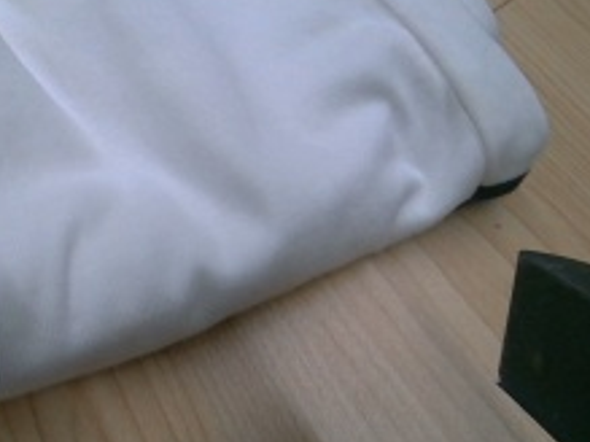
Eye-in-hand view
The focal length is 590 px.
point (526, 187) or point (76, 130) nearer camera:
point (76, 130)
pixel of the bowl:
not found
